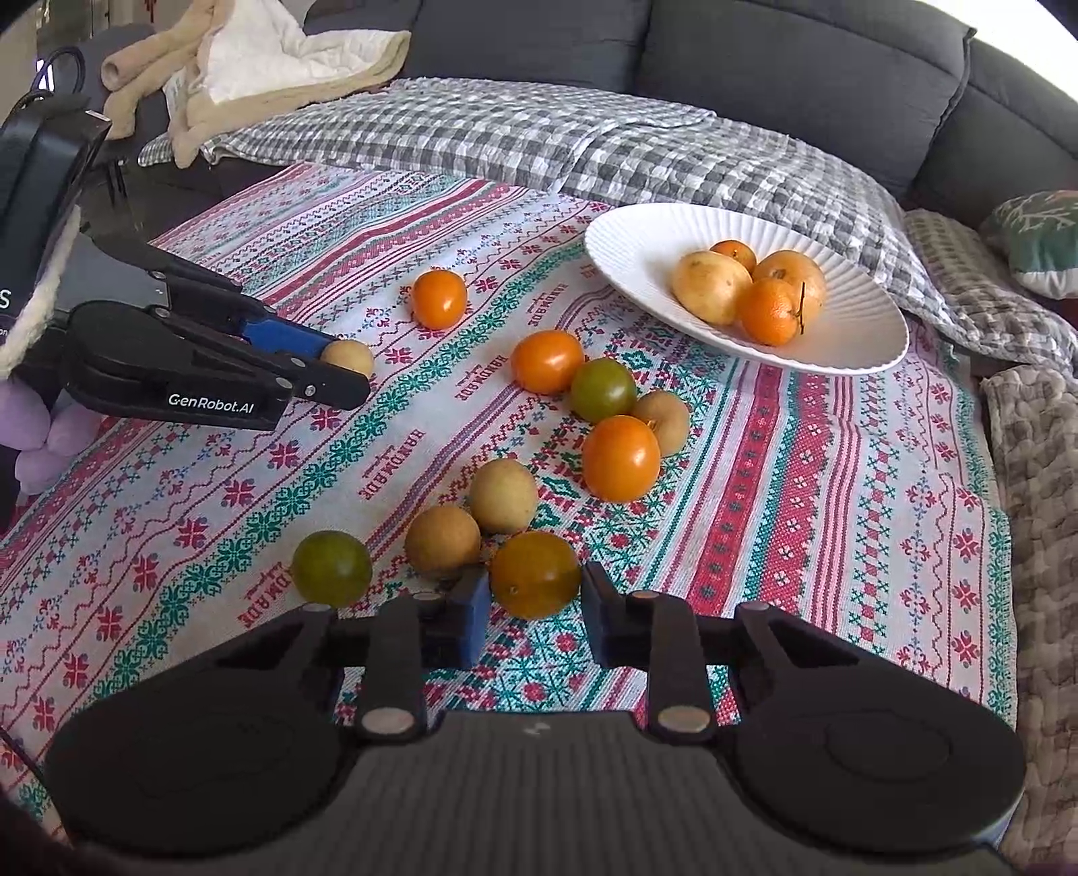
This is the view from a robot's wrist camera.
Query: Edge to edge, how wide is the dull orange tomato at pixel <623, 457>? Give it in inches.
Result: Approximately 1.2 in
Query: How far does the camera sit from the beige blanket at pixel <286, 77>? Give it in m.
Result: Approximately 0.828 m
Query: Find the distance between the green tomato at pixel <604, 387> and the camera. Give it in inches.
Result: Approximately 8.6 in
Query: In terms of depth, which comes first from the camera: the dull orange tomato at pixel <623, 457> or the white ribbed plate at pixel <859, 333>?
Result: The dull orange tomato
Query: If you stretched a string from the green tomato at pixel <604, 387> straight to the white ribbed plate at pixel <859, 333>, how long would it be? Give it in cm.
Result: Approximately 17.9 cm
